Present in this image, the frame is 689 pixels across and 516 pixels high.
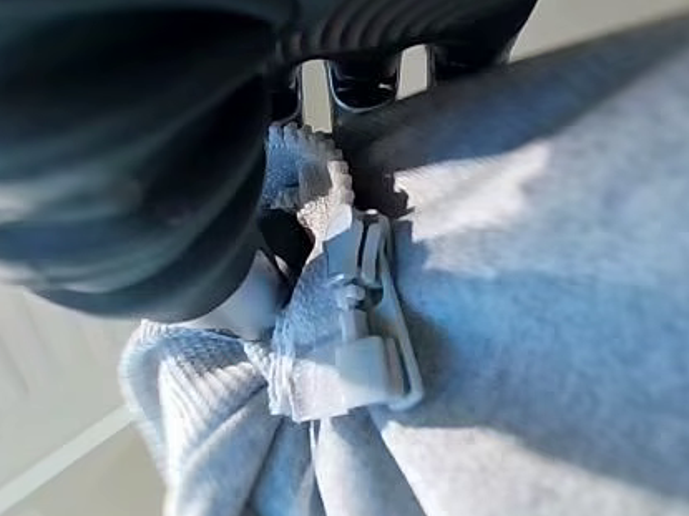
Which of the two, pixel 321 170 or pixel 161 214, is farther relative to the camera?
pixel 321 170

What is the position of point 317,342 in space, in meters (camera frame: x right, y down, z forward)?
(-0.005, 0.015, 0.094)

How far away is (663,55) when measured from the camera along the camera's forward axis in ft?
0.245

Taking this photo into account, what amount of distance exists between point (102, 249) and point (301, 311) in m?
0.039

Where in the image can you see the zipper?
(369, 322)

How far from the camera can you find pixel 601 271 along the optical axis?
0.080 meters

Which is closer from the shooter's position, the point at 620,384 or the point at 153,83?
the point at 153,83

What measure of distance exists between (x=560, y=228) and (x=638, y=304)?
0.015 m

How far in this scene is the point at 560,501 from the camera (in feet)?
0.264

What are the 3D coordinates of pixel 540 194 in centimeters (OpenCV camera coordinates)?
(3.2, -1.0, 8.7)

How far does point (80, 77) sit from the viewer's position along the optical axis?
4.9 cm

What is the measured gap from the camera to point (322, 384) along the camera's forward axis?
9.3 cm

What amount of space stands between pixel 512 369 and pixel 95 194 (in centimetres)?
6.7

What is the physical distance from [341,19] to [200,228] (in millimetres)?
39

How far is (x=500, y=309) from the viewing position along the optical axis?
89mm

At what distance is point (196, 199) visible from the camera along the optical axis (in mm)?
70

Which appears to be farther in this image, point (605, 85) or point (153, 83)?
point (605, 85)

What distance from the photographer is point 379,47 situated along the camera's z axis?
9.4 cm
